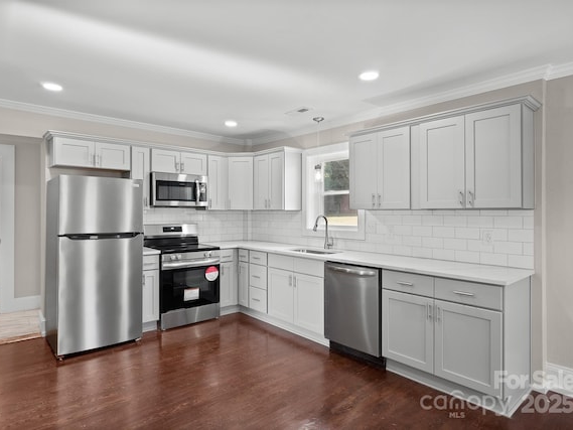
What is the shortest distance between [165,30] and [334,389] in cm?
284

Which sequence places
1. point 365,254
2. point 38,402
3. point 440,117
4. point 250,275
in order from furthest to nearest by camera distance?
point 250,275, point 365,254, point 440,117, point 38,402

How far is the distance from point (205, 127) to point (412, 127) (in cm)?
275

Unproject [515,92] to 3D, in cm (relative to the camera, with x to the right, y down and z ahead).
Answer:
(189, -102, 309)

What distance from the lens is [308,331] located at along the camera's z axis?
399cm

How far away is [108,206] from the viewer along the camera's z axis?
142 inches

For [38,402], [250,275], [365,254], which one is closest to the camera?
[38,402]

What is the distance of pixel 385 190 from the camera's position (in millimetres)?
3620

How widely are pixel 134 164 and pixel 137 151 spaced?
0.55ft

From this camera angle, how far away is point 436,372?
2.84m

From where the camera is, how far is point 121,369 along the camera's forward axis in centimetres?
316

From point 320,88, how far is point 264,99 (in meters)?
0.62

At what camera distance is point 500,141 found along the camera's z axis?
113 inches

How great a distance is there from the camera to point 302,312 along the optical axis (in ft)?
13.1

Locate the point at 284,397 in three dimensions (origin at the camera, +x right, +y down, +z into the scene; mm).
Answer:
(-17, 1361, 2731)

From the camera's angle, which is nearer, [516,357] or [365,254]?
[516,357]

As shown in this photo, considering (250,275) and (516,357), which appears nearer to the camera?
(516,357)

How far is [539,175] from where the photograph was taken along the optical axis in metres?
2.94

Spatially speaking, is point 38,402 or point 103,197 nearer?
point 38,402

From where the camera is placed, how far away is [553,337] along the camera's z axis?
293 cm

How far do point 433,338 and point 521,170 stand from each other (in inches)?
56.3

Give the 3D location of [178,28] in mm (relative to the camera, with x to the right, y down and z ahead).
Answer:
(-683, -1179, 2295)

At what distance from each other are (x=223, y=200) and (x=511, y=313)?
373 centimetres
